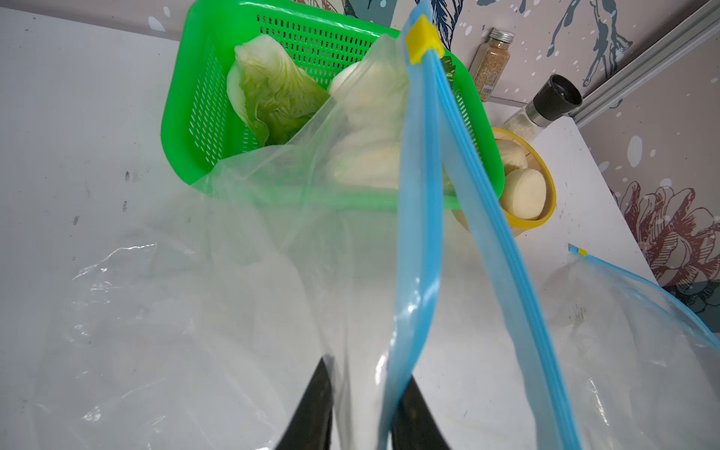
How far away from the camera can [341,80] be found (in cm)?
33.4

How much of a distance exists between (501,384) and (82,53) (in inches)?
26.25

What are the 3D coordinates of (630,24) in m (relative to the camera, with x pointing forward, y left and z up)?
(0.522, -0.564, 0.378)

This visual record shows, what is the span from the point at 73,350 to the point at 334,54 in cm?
41.8

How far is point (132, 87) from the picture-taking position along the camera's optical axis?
32.4 cm

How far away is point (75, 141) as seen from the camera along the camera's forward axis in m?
0.281

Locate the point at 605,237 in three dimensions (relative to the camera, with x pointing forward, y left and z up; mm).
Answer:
(499, -489, -32)

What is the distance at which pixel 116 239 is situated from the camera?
0.258 m

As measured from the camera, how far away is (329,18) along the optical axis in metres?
0.335

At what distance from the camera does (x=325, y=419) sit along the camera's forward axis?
68 mm

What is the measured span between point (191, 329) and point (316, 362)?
0.129 m

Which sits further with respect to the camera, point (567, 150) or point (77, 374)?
point (567, 150)

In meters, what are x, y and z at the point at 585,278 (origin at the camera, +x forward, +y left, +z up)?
(0.436, -0.393, -0.095)

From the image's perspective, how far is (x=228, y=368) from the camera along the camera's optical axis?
246 millimetres

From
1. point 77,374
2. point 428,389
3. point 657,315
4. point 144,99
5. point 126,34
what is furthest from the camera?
point 657,315

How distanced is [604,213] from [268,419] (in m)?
0.693

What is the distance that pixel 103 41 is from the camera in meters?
0.337

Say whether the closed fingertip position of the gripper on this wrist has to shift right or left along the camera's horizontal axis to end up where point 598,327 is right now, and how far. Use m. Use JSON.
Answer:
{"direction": "right", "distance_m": 0.382}

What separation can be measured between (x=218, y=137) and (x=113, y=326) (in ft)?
0.662

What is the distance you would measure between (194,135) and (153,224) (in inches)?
4.27

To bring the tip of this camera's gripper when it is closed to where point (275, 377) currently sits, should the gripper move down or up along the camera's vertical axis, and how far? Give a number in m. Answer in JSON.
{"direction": "down", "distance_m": 0.098}

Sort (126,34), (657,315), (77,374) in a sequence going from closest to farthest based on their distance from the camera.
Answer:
(77,374), (126,34), (657,315)

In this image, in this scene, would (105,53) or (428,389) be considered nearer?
(428,389)

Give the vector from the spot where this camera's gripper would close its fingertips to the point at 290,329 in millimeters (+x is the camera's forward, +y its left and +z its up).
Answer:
(179, 74, -61)

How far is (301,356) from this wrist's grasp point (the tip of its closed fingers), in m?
0.202

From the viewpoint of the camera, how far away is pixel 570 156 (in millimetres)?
572

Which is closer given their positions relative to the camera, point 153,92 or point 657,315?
point 153,92
